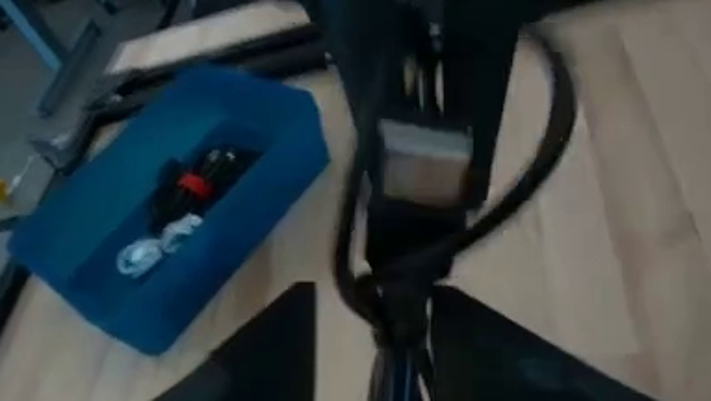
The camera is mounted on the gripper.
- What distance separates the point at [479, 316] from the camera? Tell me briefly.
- The point at [479, 316] is at a depth of 90 millimeters.
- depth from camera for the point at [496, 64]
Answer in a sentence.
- Along the camera's viewing axis, the point at [496, 64] is 110 millimeters out.
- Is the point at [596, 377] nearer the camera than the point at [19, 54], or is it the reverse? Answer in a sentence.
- Checking the point at [596, 377] against the point at [19, 54], the one with less depth is the point at [596, 377].
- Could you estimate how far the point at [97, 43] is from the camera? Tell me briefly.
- The point at [97, 43] is at a depth of 3250 millimeters.
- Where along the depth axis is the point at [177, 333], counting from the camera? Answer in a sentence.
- Looking through the camera, the point at [177, 333] is about 467 millimeters away.
